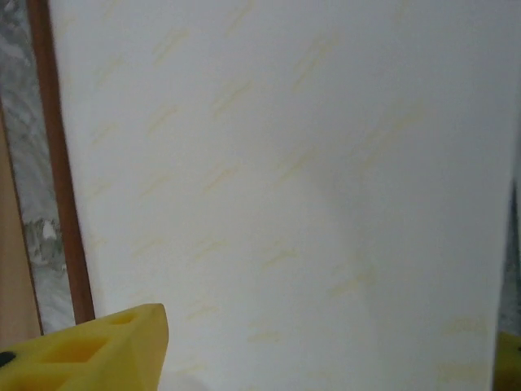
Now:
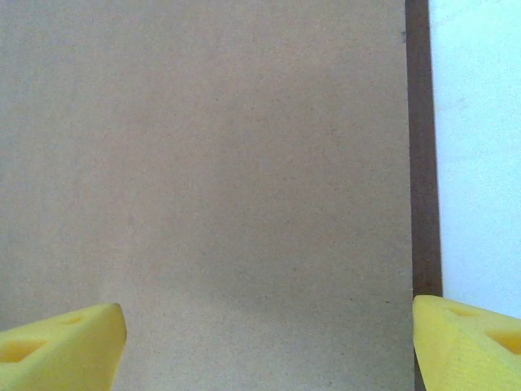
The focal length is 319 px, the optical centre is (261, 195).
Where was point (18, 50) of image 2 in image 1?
out of view
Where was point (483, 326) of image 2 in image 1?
on the gripper
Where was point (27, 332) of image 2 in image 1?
on the gripper
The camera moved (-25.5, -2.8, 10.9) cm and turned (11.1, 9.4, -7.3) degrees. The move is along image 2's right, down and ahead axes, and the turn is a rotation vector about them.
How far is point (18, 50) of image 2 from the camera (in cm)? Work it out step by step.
Match in image 1: out of view, so can't triangulate
Estimated depth ≈ 22.1 cm
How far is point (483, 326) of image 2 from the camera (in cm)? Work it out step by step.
Match in image 1: it moves with the camera, so can't triangulate
Estimated depth ≈ 7.2 cm
